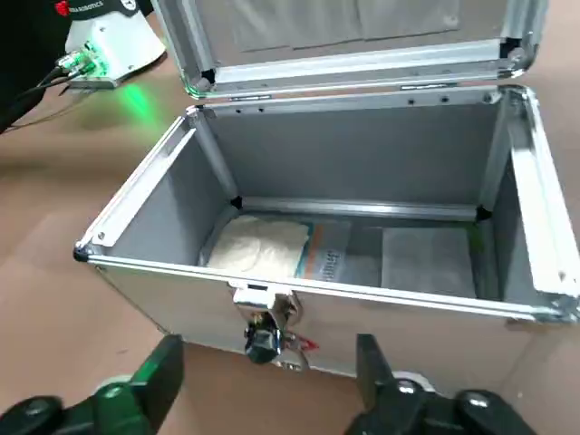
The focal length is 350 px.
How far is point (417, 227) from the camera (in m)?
0.297
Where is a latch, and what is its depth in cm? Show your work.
Position in the image: (270, 310)
Endpoints: (265, 287), (274, 360)
Size in the image = sqrt((274 - 265)**2 + (360 - 287)**2) = 74 px
Real size ~ 3.5 cm
Distance = focal length * real size / size in the image = 350 * 3.5 / 74 = 16.6 cm
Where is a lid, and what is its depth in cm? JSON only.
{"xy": [256, 49], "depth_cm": 27.8}
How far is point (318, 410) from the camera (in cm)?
22.7
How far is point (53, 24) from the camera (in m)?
0.700
